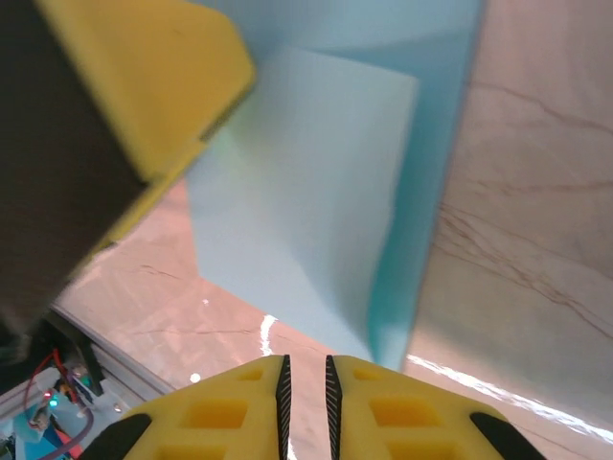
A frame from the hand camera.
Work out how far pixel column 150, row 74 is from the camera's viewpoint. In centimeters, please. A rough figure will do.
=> 6
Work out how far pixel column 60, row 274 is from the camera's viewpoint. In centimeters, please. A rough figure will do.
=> 6
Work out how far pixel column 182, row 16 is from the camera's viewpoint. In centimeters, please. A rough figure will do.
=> 7
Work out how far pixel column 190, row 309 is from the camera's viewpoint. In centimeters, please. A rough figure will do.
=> 18
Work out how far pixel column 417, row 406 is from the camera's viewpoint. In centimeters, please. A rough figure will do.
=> 7
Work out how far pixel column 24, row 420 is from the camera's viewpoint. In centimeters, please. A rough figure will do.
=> 37
